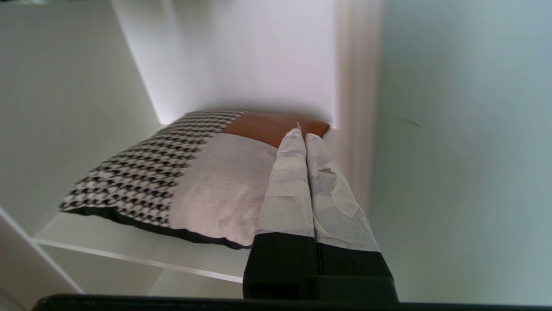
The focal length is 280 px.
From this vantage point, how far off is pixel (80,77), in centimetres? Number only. 65.4
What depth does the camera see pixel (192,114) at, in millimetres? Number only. 708
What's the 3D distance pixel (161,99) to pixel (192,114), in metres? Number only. 0.207
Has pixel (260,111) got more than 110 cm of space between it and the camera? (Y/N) N
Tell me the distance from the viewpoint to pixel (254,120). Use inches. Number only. 25.6
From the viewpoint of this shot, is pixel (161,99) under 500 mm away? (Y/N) N
